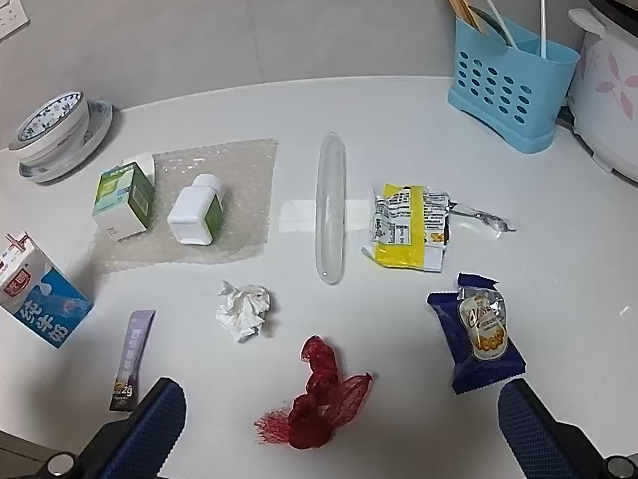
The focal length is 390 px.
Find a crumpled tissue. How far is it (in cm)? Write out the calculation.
Position in the image: (244, 309)
Edges: (237, 342), (249, 285)
Size in pixels = sqrt((249 - 237)**2 + (342 - 285)**2) = 58 px
Actual size ~ 5.0 cm
Depth = focal length * actual size / size in pixels = 390 * 5.0 / 58 = 33.6 cm
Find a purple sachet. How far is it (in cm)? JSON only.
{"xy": [132, 361], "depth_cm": 30.8}
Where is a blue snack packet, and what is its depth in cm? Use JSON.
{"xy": [483, 333], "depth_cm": 27.0}
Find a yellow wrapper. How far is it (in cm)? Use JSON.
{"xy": [408, 233], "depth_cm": 35.3}
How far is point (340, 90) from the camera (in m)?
0.524
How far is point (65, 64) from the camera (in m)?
0.461
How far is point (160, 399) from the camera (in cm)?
8.8
